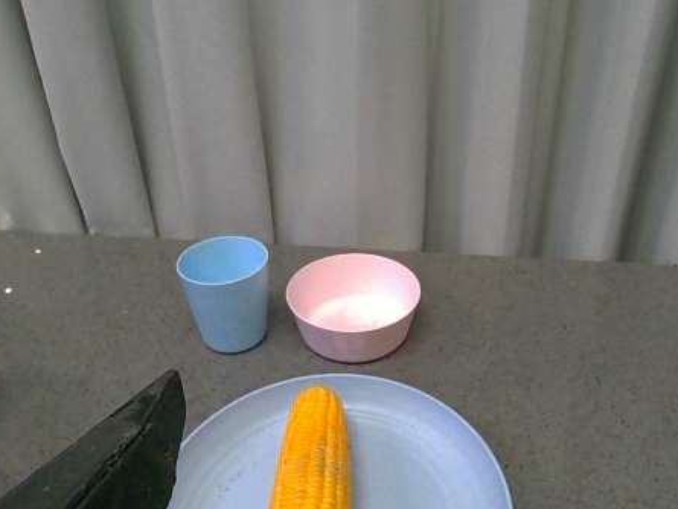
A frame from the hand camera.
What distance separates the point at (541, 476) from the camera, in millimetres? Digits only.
414
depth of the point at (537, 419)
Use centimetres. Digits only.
45.7
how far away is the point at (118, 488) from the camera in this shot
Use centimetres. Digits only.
8.0
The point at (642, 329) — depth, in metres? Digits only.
0.546
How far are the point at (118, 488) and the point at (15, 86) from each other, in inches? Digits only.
26.2
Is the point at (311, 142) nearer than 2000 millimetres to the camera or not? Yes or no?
Yes
